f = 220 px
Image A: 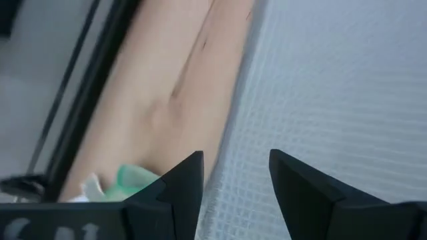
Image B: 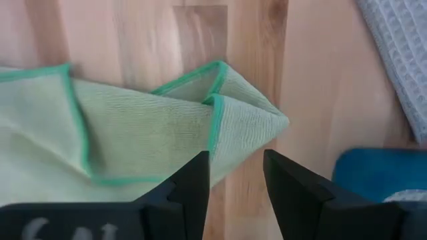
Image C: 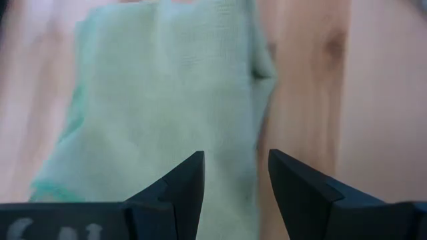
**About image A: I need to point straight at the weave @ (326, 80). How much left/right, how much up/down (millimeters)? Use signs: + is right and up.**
[83, 27]

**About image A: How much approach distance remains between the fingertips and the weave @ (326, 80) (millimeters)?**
84

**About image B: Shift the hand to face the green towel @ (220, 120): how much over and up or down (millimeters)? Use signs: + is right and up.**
[-7, 6]

